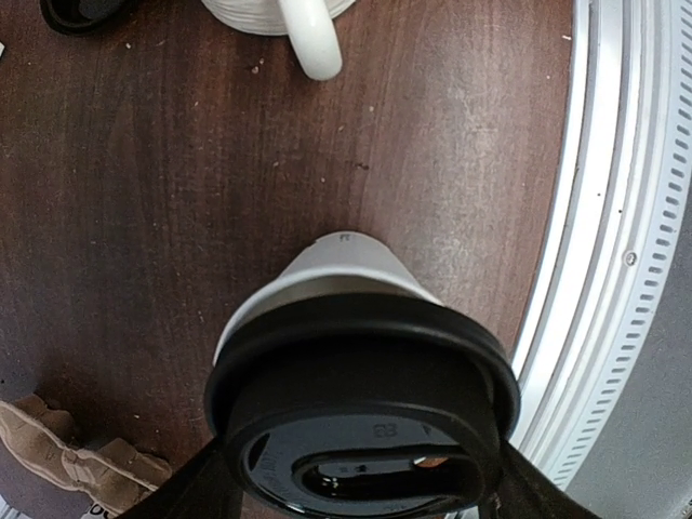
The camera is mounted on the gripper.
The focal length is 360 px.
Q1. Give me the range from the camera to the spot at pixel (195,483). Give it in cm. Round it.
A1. Roughly 7 cm.

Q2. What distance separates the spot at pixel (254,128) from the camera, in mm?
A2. Depth: 187 mm.

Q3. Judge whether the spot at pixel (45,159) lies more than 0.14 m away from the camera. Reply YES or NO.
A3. YES

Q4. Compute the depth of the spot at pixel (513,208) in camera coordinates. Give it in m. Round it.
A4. I'd say 0.20 m.

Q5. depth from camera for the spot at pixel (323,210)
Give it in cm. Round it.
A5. Close to 20 cm.

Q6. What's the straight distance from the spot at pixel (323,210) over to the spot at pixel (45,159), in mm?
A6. I get 208 mm.

